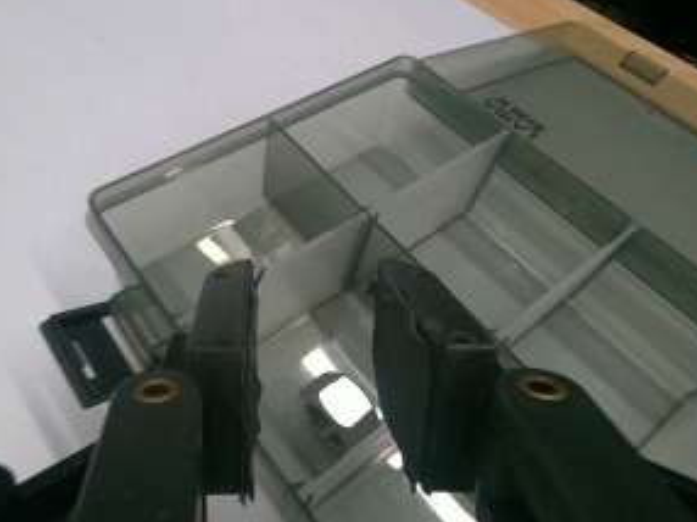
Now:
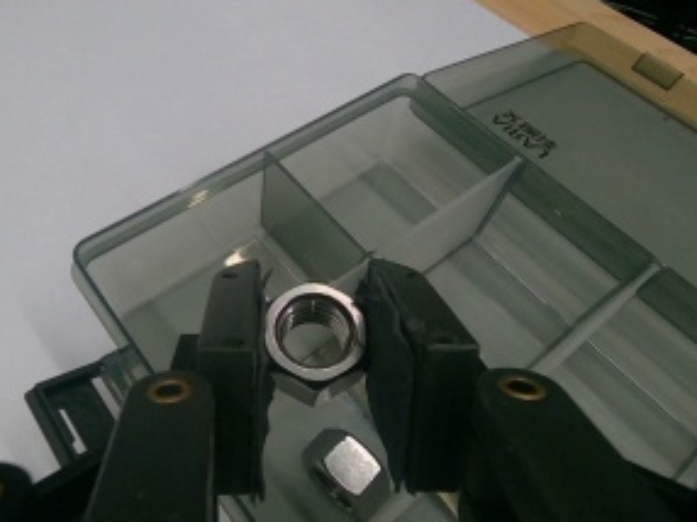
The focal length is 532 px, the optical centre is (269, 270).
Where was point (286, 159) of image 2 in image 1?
[289, 128]
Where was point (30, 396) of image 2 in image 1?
[44, 327]
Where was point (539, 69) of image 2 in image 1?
[530, 63]
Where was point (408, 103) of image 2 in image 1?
[404, 84]
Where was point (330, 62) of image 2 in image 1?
[332, 53]
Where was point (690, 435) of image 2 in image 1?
[667, 393]
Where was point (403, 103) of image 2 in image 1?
[399, 84]
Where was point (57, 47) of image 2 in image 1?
[73, 33]
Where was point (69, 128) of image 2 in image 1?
[83, 105]
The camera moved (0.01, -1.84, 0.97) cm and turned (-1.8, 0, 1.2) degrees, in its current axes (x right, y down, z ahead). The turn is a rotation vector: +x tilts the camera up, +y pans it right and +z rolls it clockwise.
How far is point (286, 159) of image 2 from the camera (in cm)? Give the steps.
Same point in image 1: (289, 128)
Lens distortion: small
With the camera's turn undone = (289, 128) rotated by (1.8, 0, -1.2) degrees = (286, 110)
Disparity in y = 110 - 159 = -49 px
Pixels from centre = 110 - 270 = -160 px
Depth = (focal length * move down - pixels from centre * move ahead) / disparity = (532 * (-1.84) - (-160) * 0.97) / (-49) = (-978.88 - (-155.2)) / (-49) = -823.68 / (-49) = 16.8 cm
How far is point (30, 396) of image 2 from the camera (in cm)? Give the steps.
Same point in image 1: (44, 327)
Lens distortion: small
With the camera's turn undone = (44, 327) rotated by (1.8, 0, -1.2) degrees = (46, 315)
Disparity in y = 315 - 396 = -81 px
Pixels from centre = 315 - 270 = 45 px
Depth = (focal length * move down - pixels from centre * move ahead) / disparity = (532 * (-1.84) - 45 * 0.97) / (-81) = (-978.88 - 43.65) / (-81) = -1022.53 / (-81) = 12.6 cm
